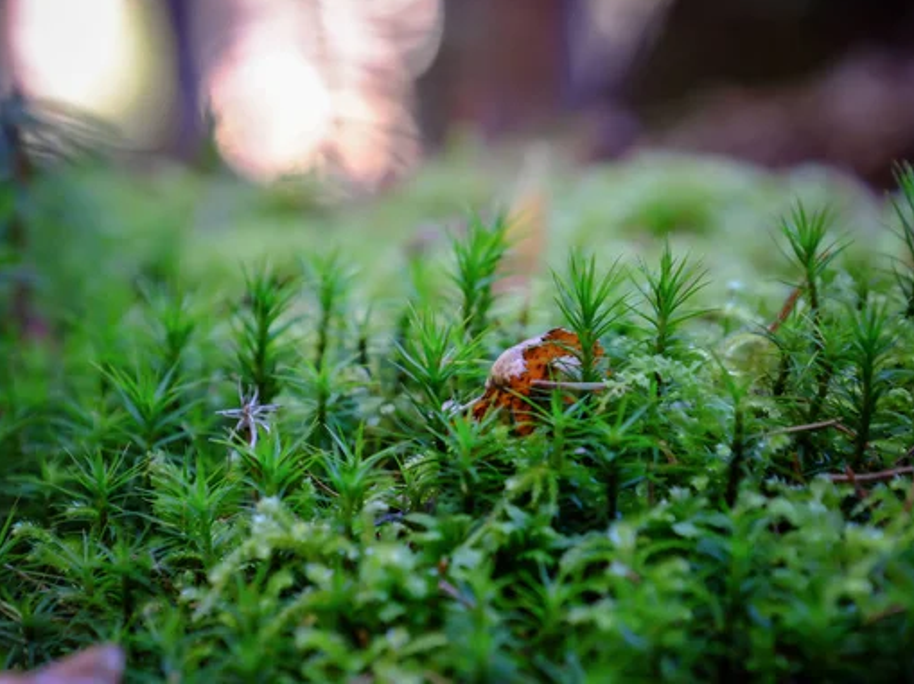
Measured in 3D, the distance from the dried leaf fragment at (528, 376) to the small stick at (871, 474) is 6.7 cm.
The estimated depth of the small stick at (871, 474) from the camera is 17.0 cm.
The dried leaf fragment at (528, 376) appears at a camera distance of 18.9 cm.
